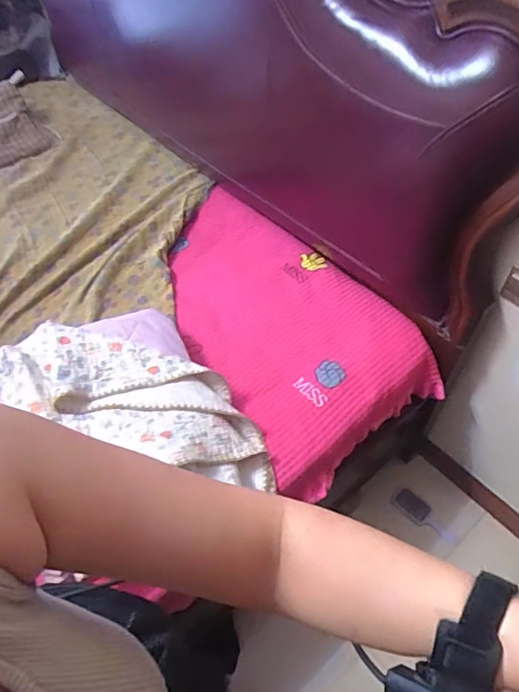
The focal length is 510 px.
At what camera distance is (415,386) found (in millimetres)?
1202

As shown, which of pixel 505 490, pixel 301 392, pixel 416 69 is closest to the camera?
pixel 416 69

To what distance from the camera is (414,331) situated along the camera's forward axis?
1196 mm

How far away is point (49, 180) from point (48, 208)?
15.2 cm

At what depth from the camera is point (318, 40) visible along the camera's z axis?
885 millimetres

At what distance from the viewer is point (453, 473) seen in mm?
1428

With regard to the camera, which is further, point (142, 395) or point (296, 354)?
point (296, 354)

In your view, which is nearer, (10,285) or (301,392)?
(301,392)

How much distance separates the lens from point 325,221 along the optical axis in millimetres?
1494

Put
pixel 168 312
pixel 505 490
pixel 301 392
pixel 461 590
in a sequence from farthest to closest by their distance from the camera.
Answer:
pixel 505 490 → pixel 168 312 → pixel 301 392 → pixel 461 590

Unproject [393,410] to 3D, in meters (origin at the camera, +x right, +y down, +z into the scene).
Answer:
(0.298, 0.143, 1.133)

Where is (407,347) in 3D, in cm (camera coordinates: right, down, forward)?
(33.8, 0.3, 115.8)

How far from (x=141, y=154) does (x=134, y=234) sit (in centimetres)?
35.5

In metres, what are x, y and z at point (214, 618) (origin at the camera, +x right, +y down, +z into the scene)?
(-0.092, 0.560, 1.044)

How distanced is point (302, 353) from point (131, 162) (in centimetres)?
82.9

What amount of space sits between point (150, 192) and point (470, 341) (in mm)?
942

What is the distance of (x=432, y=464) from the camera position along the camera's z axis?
4.751ft

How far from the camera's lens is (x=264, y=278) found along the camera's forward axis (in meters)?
1.269

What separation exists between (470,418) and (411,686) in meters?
1.085

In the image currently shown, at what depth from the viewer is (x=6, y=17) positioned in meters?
1.682

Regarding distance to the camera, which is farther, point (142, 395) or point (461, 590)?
point (142, 395)

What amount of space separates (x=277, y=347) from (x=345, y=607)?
2.812 ft

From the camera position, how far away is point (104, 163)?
1.535 meters
